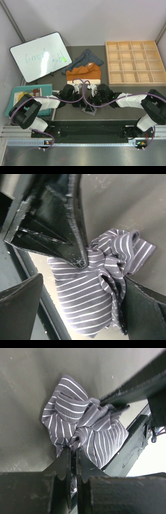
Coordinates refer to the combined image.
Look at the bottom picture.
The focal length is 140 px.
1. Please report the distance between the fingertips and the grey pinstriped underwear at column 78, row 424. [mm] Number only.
33
